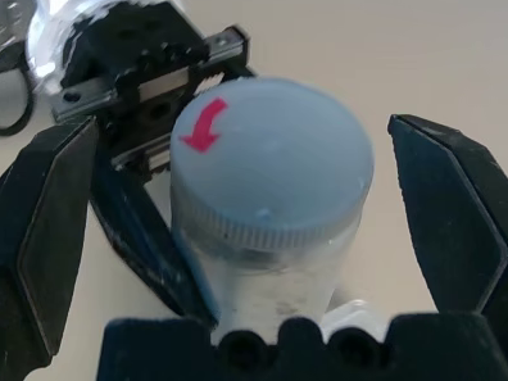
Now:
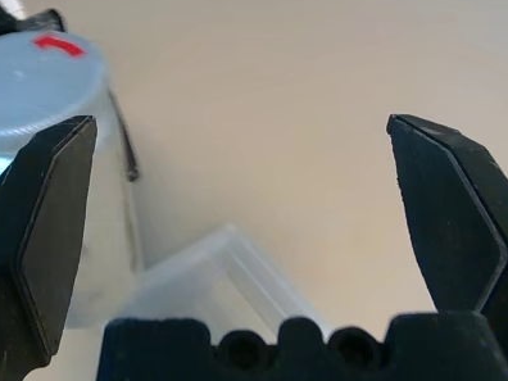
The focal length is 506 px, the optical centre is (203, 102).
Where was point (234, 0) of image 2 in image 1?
[349, 9]
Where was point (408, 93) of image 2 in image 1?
out of view
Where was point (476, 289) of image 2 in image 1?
on the gripper
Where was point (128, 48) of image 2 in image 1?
hidden
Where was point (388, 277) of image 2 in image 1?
out of view
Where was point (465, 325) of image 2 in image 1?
on the gripper
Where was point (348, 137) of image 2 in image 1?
hidden
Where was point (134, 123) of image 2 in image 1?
hidden
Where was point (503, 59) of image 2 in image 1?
out of view
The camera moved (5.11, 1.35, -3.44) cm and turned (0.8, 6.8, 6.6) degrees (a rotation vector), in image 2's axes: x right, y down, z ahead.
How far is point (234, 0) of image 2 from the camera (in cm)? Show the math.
In image 1: (349, 9)
Lens distortion: small
With the camera's turn undone = (349, 9) rotated by (-0.8, -6.8, -6.6) degrees = (275, 6)
Shift in x = 275 - 234 = 41 px
Pixels from centre = 275 - 203 = 72 px
Depth = (focal length × move right - pixels from centre × move ahead) / shift = (506 × 5.11 - 72 × (-3.44)) / 41 = (2585.66 - (-247.68)) / 41 = 2833.34 / 41 = 69.1 cm
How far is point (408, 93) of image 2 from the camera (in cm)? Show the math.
In image 1: out of view, so can't triangulate
Estimated depth ≈ 51.4 cm
